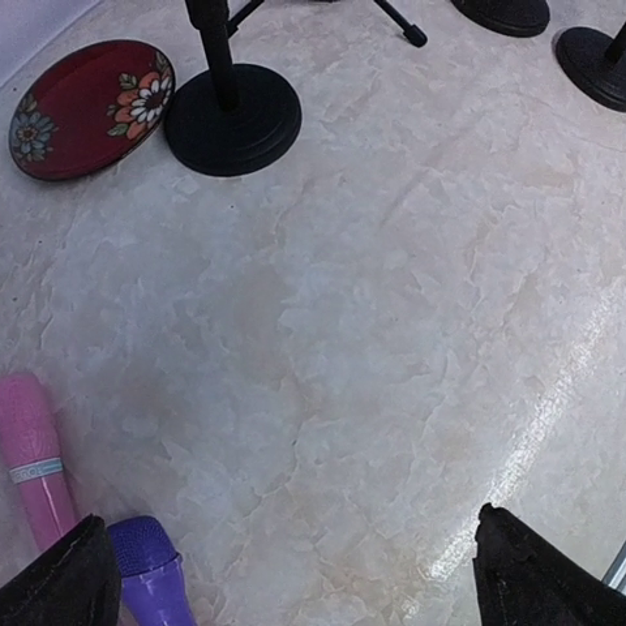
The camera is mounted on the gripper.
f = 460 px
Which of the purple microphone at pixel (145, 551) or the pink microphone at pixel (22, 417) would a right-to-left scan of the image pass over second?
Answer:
The pink microphone
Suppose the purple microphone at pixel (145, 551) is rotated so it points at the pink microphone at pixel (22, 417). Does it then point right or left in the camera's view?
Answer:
Left
